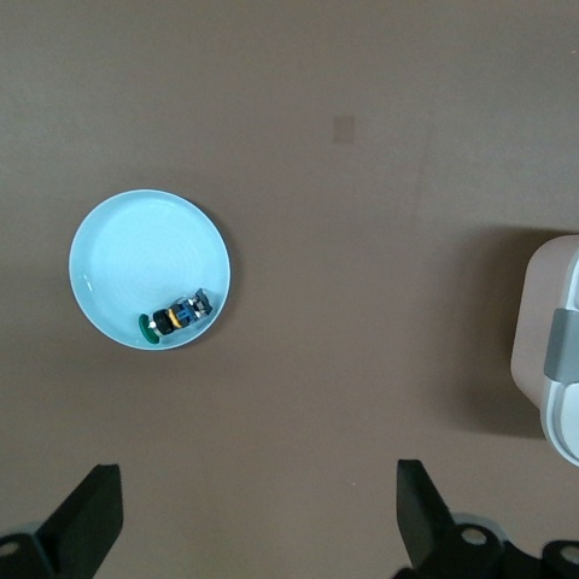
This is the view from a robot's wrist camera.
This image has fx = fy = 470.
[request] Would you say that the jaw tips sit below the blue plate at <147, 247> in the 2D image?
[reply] Yep.
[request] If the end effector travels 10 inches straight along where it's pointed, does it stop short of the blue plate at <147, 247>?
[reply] yep
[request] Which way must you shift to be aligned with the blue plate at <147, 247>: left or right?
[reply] The blue plate at <147, 247>? left.
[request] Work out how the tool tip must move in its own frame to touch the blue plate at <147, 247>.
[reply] The gripper should go 6.3 inches left, 3.3 inches up and 15.3 inches forward.
